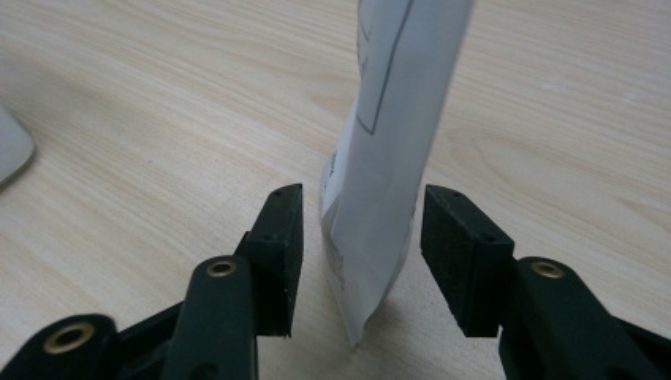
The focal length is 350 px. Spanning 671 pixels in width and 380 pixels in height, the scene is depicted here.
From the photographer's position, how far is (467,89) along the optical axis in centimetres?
19.8

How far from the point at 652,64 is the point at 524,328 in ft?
0.84

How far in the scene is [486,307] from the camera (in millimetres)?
73

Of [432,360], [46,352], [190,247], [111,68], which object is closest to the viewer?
[46,352]

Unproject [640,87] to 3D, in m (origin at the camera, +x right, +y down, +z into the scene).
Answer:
(0.185, -0.062, 0.207)

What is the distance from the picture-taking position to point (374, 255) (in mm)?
75

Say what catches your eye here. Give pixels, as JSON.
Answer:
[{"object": "pouch", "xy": [388, 159]}]

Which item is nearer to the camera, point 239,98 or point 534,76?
point 239,98

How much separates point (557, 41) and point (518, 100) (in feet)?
0.26

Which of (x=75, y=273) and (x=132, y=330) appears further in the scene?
(x=75, y=273)

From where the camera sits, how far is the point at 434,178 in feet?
0.52

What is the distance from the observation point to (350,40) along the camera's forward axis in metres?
0.22

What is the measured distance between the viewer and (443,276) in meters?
0.09

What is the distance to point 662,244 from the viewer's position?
5.67 inches

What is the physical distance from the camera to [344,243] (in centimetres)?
8.0

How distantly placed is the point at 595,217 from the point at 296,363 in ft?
0.46

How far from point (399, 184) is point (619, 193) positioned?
0.514 ft

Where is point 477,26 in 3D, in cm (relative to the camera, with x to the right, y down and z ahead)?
(10.0, -11.5, 24.1)
